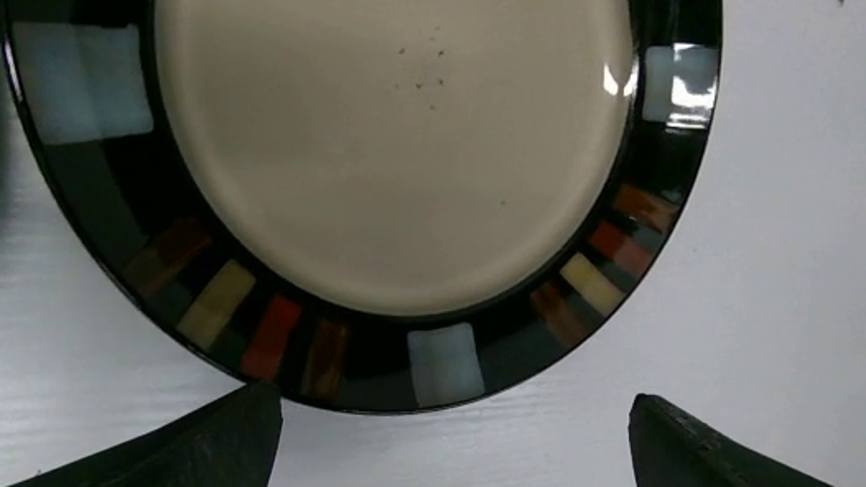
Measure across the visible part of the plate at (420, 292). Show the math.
Physical size ≈ 21.4 cm
Opposite edges: (41, 171), (697, 171)
Size in pixels = 697 − 41 = 656 px
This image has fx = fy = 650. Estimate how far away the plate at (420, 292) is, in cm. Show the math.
Depth = focal length × physical size ÷ size in pixels = 650 × 21.4 ÷ 656 = 21.2 cm
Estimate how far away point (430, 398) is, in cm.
22.7
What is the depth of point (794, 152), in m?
0.31
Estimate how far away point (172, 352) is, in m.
0.21
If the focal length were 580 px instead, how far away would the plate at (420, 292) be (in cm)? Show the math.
Depth = focal length × physical size ÷ size in pixels = 580 × 21.4 ÷ 656 = 18.9 cm
